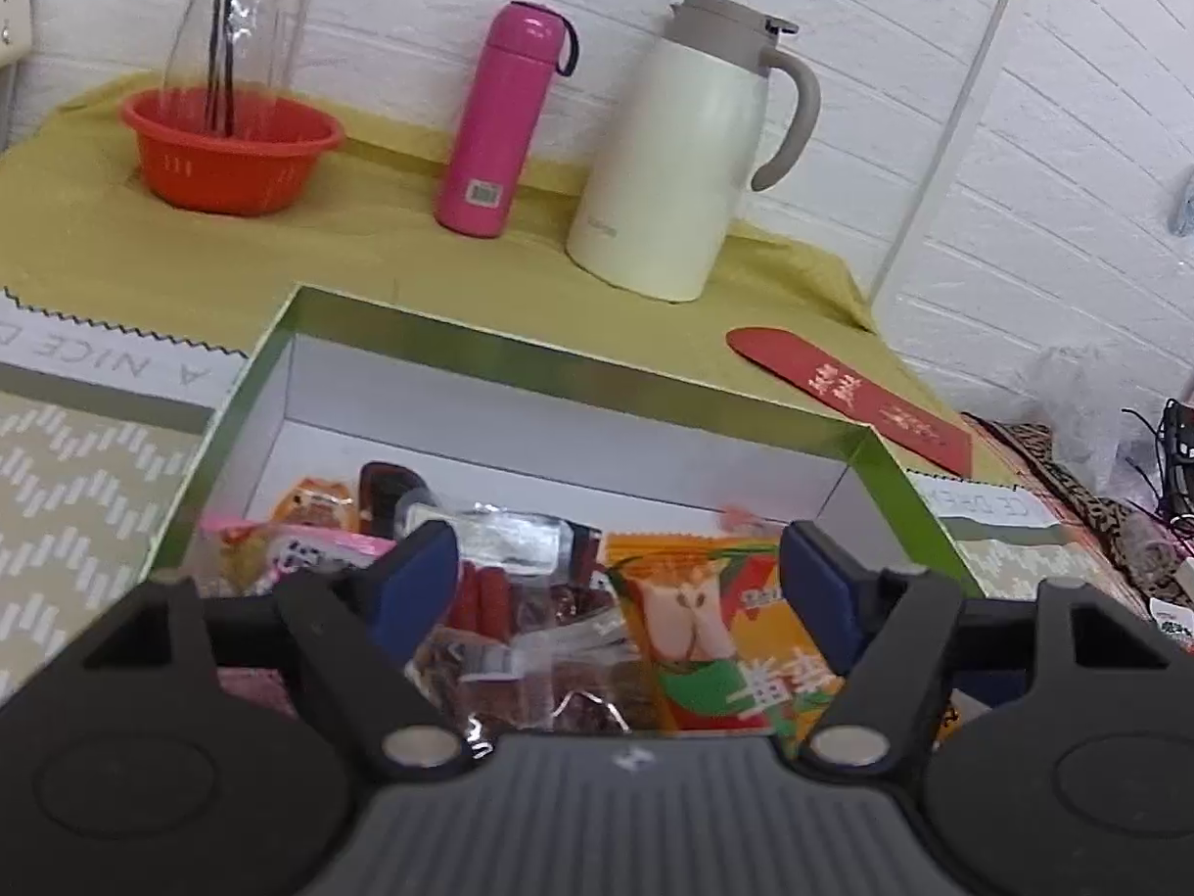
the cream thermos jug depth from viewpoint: 58 cm.
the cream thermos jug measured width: 14 cm.
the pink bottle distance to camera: 54 cm.
